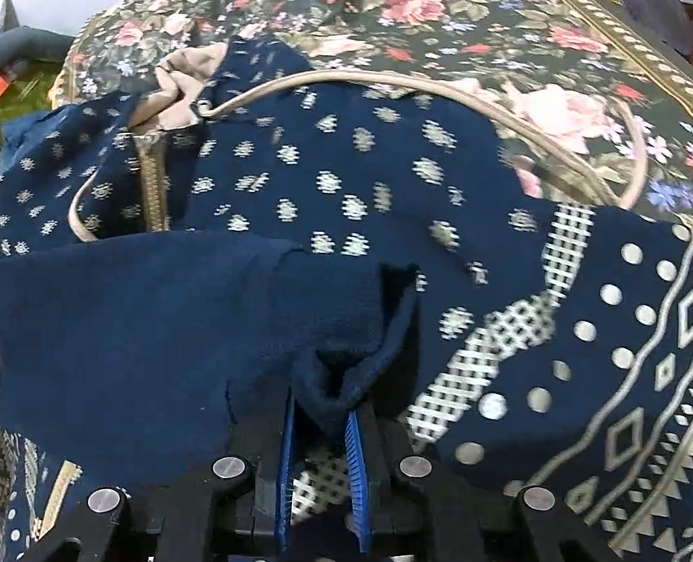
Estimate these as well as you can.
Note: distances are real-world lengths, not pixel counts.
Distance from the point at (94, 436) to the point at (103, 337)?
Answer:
Roughly 2 inches in a straight line.
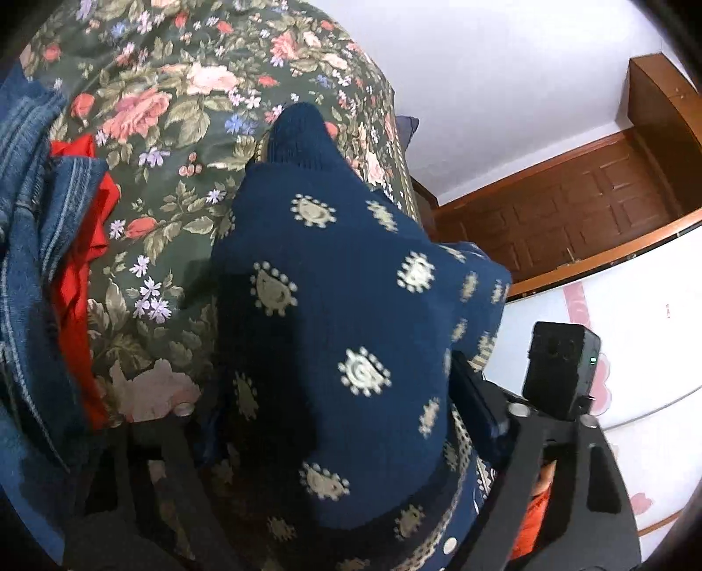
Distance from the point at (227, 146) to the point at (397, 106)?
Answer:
Roughly 54 inches in a straight line.
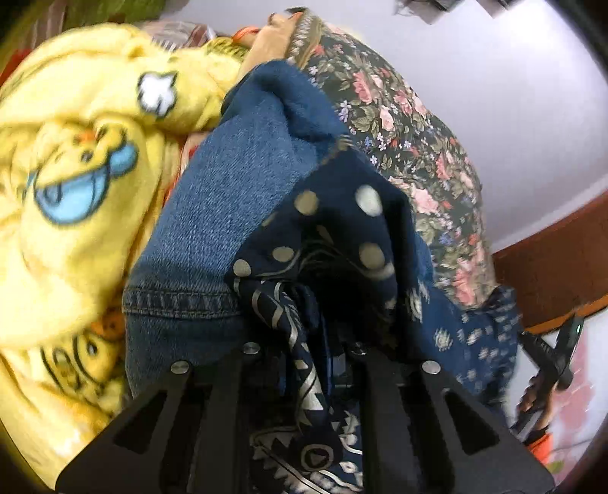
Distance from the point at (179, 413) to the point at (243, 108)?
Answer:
Roughly 5 inches in a straight line.
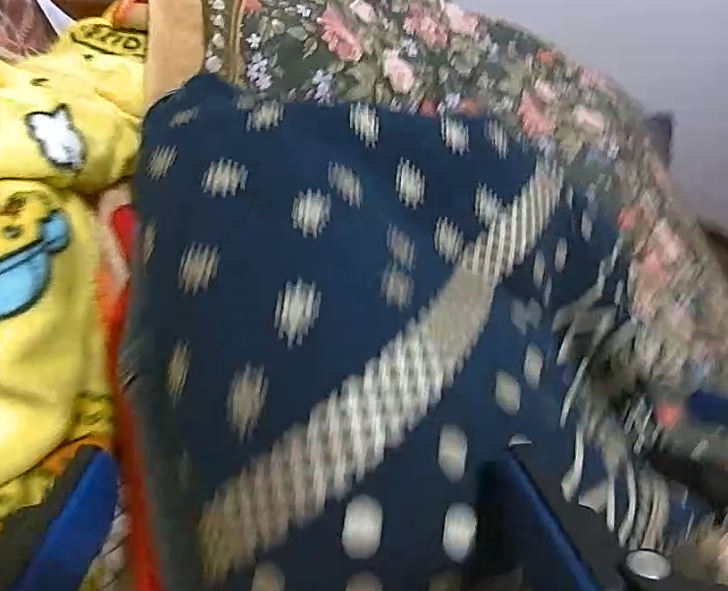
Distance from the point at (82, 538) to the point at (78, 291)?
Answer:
Roughly 7 inches in a straight line.
